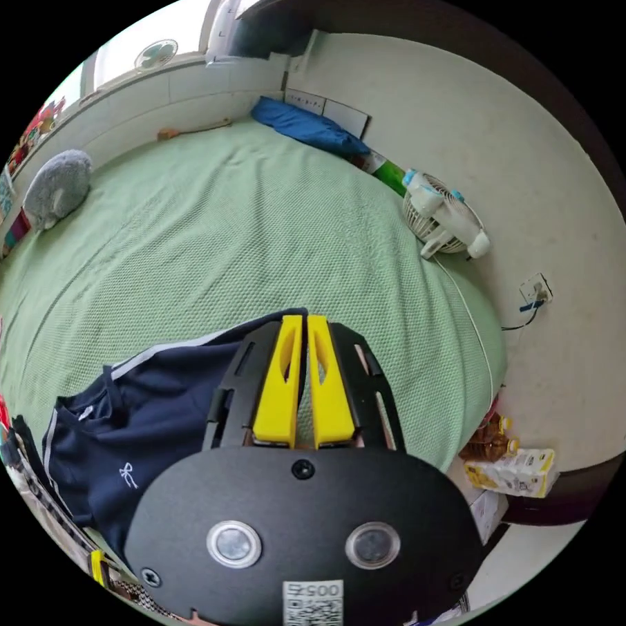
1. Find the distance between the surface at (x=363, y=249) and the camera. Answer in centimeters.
42.3cm
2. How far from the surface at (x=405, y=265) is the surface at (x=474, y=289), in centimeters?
28.8cm
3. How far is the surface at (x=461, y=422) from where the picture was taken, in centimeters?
30.1cm
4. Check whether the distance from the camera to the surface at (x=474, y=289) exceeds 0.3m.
Yes
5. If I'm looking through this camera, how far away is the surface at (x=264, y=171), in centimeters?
49.3cm
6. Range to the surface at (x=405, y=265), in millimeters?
428mm
